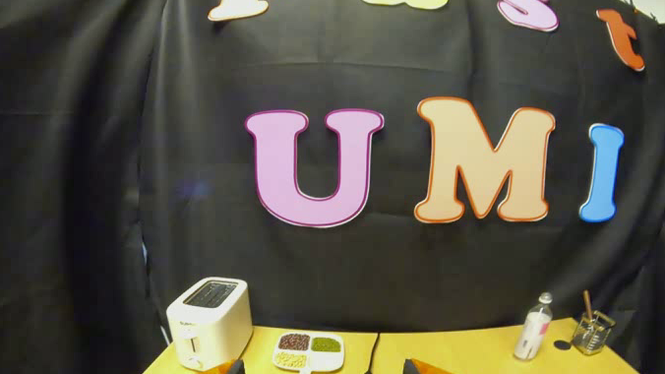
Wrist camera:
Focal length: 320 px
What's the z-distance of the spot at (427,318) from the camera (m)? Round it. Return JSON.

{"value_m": 0.70}

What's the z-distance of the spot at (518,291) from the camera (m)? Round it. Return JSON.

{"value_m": 0.66}

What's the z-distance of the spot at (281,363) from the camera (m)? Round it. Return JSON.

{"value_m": 0.53}

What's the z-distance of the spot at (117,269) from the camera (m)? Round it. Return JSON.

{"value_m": 0.67}

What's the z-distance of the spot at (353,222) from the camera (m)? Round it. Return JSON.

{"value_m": 0.69}

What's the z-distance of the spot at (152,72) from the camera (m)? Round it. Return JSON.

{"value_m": 0.72}

